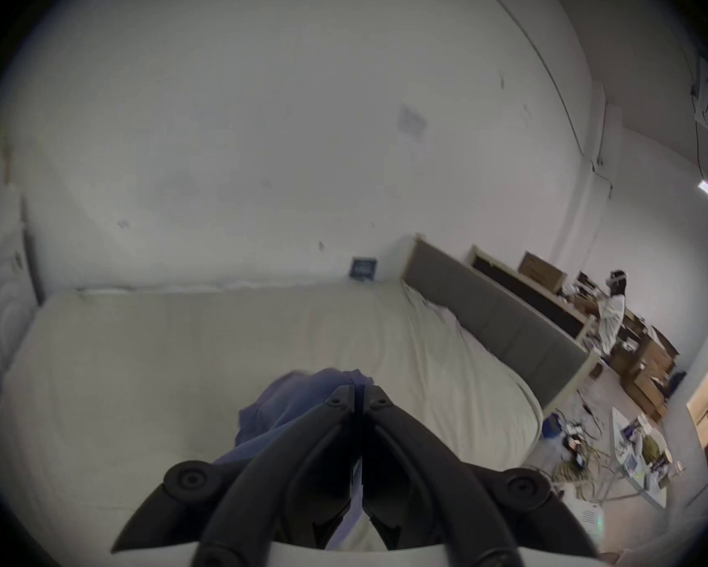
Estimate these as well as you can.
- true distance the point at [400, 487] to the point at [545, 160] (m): 3.21
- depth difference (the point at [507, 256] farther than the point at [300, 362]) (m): 1.71
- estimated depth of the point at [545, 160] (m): 1.87
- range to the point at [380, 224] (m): 1.33
